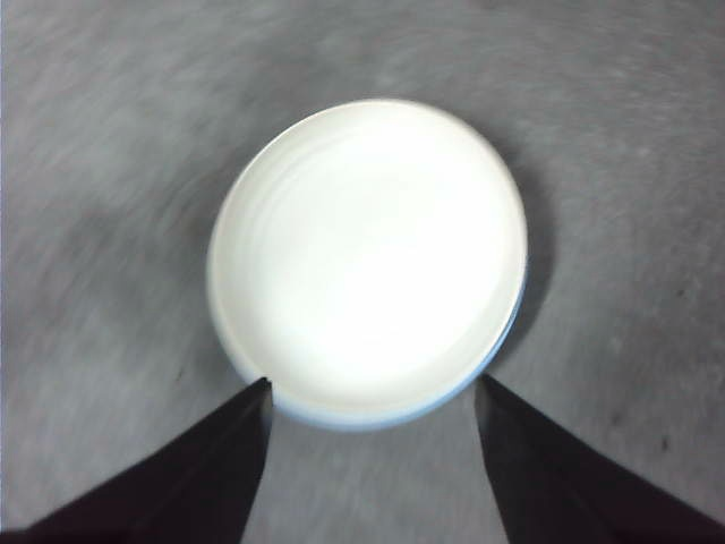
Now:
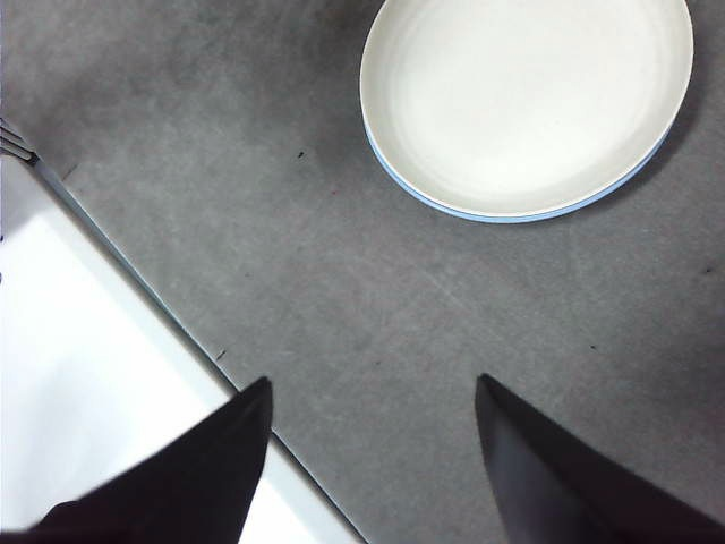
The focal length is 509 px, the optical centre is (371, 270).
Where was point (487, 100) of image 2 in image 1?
[346, 278]
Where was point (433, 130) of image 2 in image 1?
[301, 321]
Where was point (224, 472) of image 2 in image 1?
on the gripper
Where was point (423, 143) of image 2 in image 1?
[294, 337]
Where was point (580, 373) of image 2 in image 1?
out of view
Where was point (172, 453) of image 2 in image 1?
on the gripper
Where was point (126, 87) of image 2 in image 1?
[3, 341]
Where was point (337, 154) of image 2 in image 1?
[215, 365]
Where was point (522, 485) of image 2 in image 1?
on the gripper
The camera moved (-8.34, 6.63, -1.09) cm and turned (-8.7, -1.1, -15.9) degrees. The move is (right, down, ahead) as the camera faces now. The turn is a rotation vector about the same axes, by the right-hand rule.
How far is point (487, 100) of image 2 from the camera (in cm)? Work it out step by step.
Match in image 1: (346, 278)
Lens distortion: small
Corrected for the turn = (346, 278) rotated by (8.7, 1.1, 15.9) degrees = (365, 195)
Shift in x = 365 - 487 = -122 px
Pixels from centre = 365 - 371 = -6 px
Depth = (focal length * move right - pixels from centre * move ahead) / shift = (509 * (-8.34) - (-6) * (-1.09)) / (-122) = (-4245.06 - 6.54) / (-122) = -4251.6 / (-122) = 34.8 cm
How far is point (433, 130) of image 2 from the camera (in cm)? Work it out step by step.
Match in image 1: (301, 321)
Lens distortion: small
Corrected for the turn = (301, 321) rotated by (8.7, 1.1, 15.9) degrees = (310, 225)
Shift in x = 310 - 433 = -123 px
Pixels from centre = 310 - 371 = -61 px
Depth = (focal length * move right - pixels from centre * move ahead) / shift = (509 * (-8.34) - (-61) * (-1.09)) / (-123) = (-4245.06 - 66.49) / (-123) = -4311.55 / (-123) = 35.1 cm
